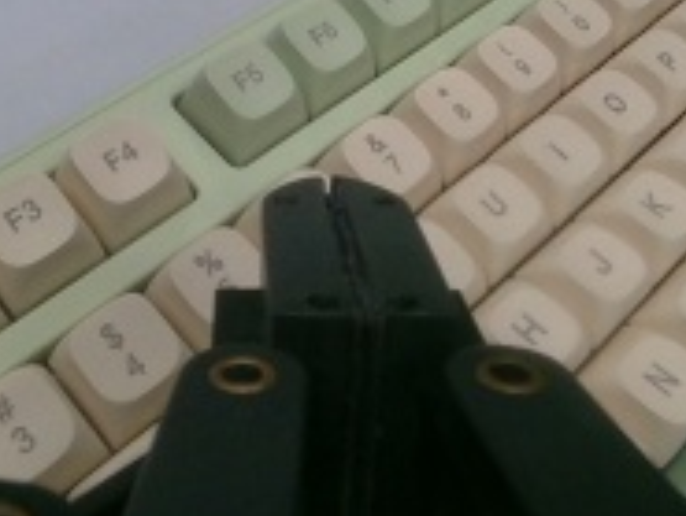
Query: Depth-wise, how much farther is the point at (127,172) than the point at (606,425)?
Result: 6.4 centimetres
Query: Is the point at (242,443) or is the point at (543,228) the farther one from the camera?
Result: The point at (543,228)
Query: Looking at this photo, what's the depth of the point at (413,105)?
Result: 15.1 centimetres
